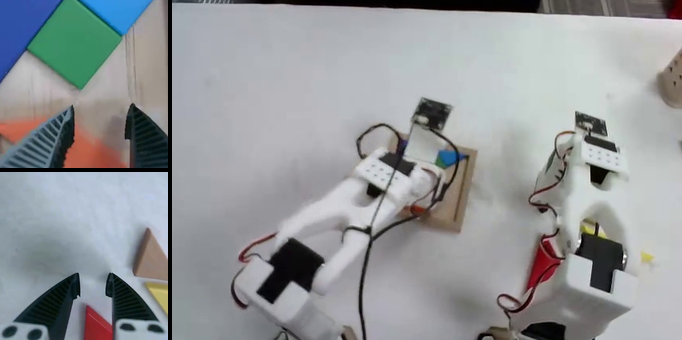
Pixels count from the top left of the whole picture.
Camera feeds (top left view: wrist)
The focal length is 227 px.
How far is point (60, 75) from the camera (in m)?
0.128
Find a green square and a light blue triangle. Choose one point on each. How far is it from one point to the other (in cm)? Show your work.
Green square: pixel (75, 43), depth ≈ 12.5 cm
Light blue triangle: pixel (119, 0), depth ≈ 12.3 cm
Offset across the image ≈ 3.3 cm
Depth offset = 12.5 - 12.3 = 0.2 cm
Total distance = sqrt(offset across the image^2 + depth offset^2) = sqrt(3.3^2 + 0.2^2) = 3.3 cm
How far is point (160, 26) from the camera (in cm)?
13.0
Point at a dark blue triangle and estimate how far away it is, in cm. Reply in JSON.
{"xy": [1, 33], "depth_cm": 12.3}
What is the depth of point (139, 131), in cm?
10.3
